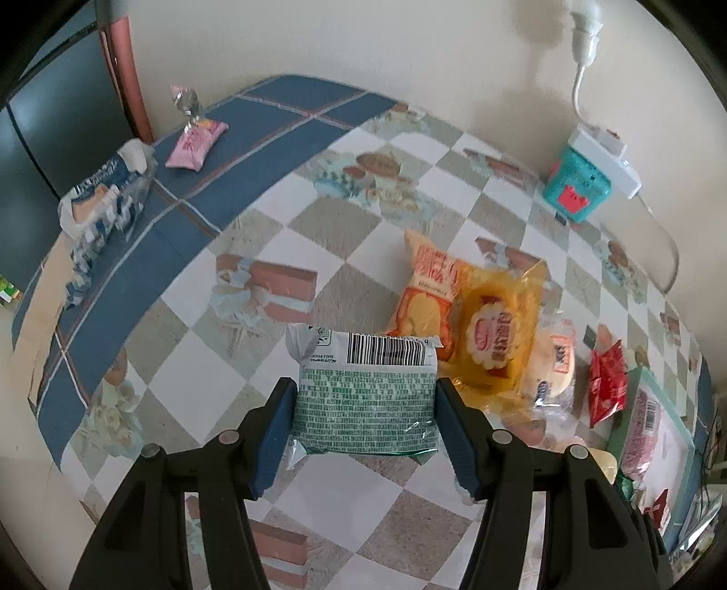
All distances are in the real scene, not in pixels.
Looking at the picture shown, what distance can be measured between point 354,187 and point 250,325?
0.174 meters

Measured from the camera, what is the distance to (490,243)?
26.0 centimetres

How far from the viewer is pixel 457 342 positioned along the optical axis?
0.177 m

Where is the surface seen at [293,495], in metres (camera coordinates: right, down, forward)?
(-0.047, 0.125, 0.156)

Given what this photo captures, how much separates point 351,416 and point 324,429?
0.47 inches

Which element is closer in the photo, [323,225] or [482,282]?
[482,282]

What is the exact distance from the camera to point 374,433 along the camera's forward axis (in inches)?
4.13

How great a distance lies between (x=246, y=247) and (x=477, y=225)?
23.0cm

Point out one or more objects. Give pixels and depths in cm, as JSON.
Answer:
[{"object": "green packet", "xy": [364, 400], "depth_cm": 10.7}]

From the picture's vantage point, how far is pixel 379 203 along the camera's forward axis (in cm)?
26.3

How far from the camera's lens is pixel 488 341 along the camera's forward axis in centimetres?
16.3

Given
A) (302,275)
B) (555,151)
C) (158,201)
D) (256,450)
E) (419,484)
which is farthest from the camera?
(555,151)

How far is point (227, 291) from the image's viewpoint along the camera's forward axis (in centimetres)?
21.0

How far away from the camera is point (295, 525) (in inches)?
5.78

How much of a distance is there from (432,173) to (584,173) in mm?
206

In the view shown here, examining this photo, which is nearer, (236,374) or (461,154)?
(236,374)

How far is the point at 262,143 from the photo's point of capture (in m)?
0.294

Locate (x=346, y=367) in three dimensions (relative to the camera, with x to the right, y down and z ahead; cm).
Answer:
(-0.6, 2.2, 10.9)
